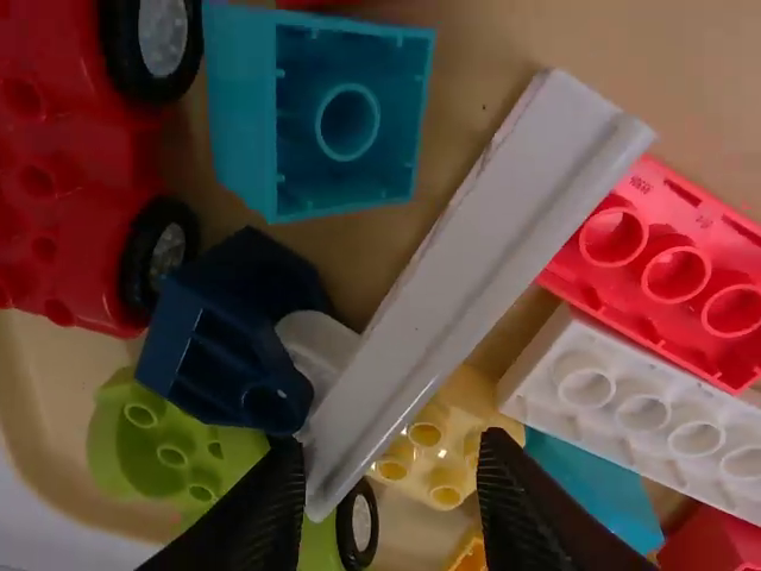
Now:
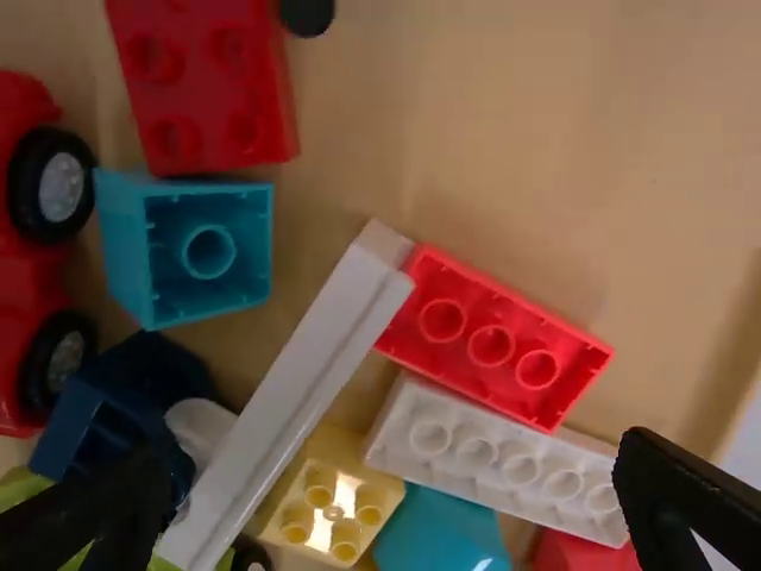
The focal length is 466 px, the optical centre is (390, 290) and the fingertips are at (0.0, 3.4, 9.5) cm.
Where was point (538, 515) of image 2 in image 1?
[701, 491]
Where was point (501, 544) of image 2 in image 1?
[649, 514]
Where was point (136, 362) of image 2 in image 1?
[242, 264]
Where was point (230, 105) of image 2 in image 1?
out of view
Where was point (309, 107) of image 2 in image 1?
out of view
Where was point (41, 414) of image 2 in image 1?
[142, 315]
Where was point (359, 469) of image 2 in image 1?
[490, 414]
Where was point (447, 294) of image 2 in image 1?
[627, 201]
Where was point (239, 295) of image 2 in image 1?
[376, 188]
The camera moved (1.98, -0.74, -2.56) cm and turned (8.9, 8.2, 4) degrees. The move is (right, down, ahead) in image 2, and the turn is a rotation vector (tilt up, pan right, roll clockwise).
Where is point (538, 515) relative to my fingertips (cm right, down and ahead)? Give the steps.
Same point in image 1: (701, 491)
Lens distortion: small
Without the rotation = (701, 491) rotated by (-8.9, -8.2, -4) degrees = (647, 541)
Disparity in x = 647 - 538 = 109 px
Pixels from centre = 647 - 390 = 257 px
Depth = (focal length × move right - pixels from centre × move ahead) / disparity = (466 × 1.98 - 257 × (-2.56)) / 109 = (922.68 - (-657.92)) / 109 = 1580.6 / 109 = 14.5 cm
Right of the camera = (x - centre x) × depth / focal length = (538 - 390) × 14.5 / 466 = 4.6 cm
Down from the camera = (y - centre y) × depth / focal length = (515 - 290) × 14.5 / 466 = 7.0 cm
From the fingertips = (right, down, depth) - fingertips = (4.6, 7.0, 14.5) - (0.0, 3.4, 9.5) = (4.6, 3.6, 5.0) cm
Between the fingers? no
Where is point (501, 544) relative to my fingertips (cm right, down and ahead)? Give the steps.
Same point in image 1: (649, 514)
Lens distortion: small
Without the rotation = (649, 514) rotated by (-8.9, -8.2, -4) degrees = (603, 573)
Disparity in x = 603 - 501 = 102 px
Pixels from centre = 603 - 390 = 213 px
Depth = (focal length × move right - pixels from centre × move ahead) / disparity = (466 × 1.98 - 213 × (-2.56)) / 102 = (922.68 - (-545.28)) / 102 = 1467.96 / 102 = 14.4 cm
Right of the camera = (x - centre x) × depth / focal length = (501 - 390) × 14.4 / 466 = 3.4 cm
Down from the camera = (y - centre y) × depth / focal length = (544 - 290) × 14.4 / 466 = 7.8 cm
From the fingertips = (right, down, depth) - fingertips = (3.4, 7.8, 14.4) - (0.0, 3.4, 9.5) = (3.4, 4.4, 4.9) cm
Between the fingers? no
